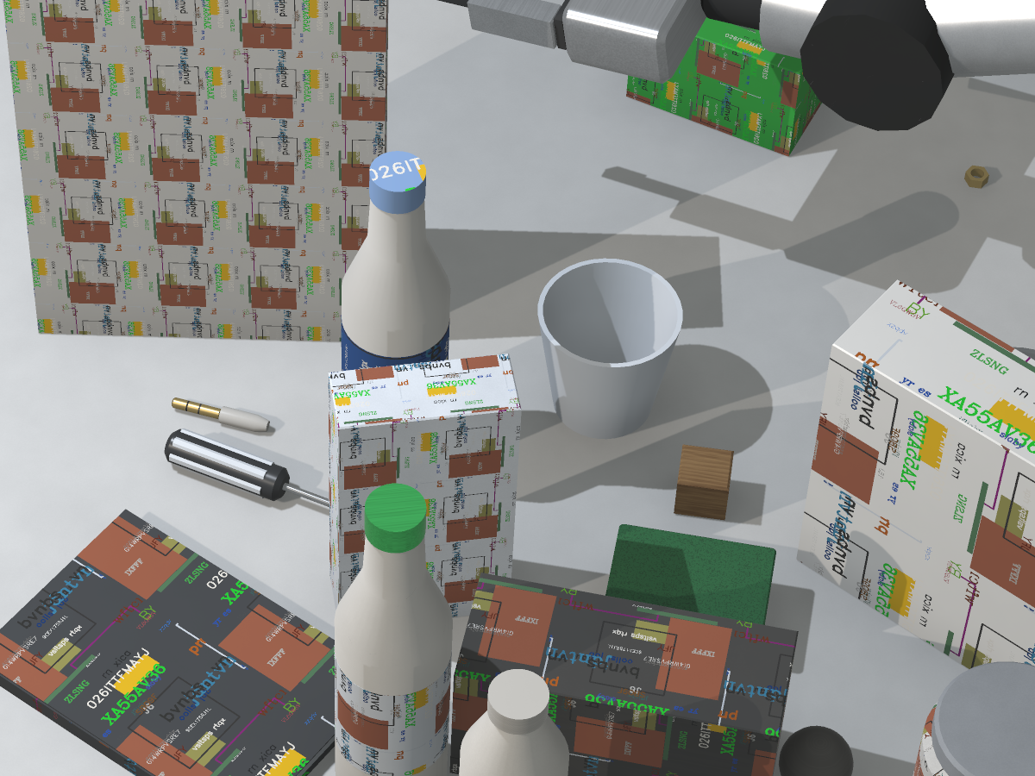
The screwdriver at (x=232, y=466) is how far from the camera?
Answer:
192 cm
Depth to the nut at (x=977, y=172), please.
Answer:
212 cm
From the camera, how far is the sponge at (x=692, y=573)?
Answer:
187 cm
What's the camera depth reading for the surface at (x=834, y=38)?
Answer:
184 cm
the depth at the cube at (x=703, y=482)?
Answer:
192 cm
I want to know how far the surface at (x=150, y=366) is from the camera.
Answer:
199 cm
